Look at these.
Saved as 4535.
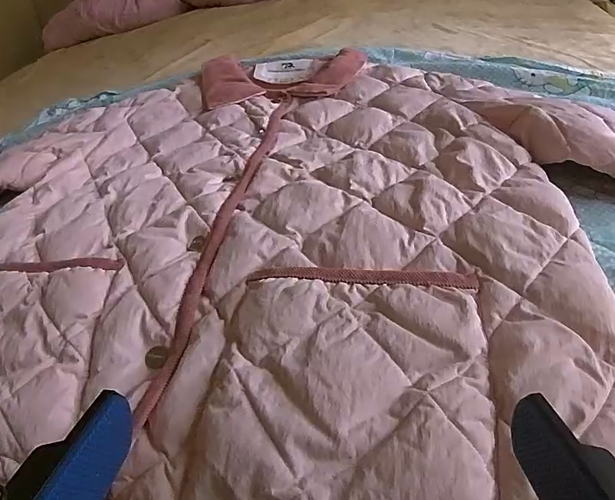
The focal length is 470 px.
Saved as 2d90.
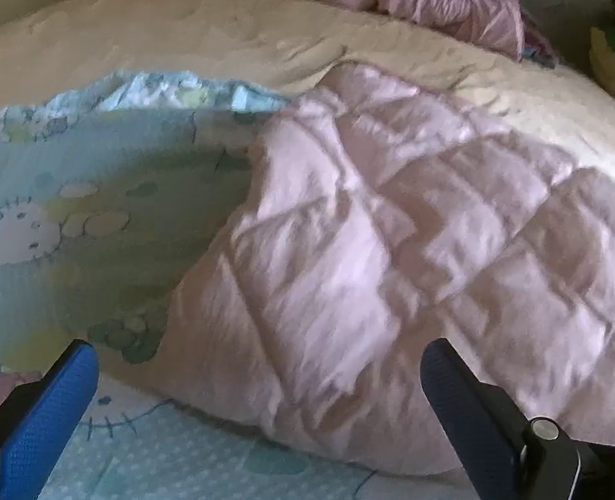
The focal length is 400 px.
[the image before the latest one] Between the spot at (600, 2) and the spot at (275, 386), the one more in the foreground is the spot at (275, 386).
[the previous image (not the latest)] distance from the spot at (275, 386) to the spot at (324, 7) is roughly 45.9 inches
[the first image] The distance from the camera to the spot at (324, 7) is 45.1 inches.
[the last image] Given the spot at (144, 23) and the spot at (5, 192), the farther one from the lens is the spot at (144, 23).
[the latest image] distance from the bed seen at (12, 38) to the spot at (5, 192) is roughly 24.3 inches
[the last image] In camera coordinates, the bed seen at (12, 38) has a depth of 22.7 inches.
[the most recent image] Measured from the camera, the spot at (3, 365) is 6.6 inches away.
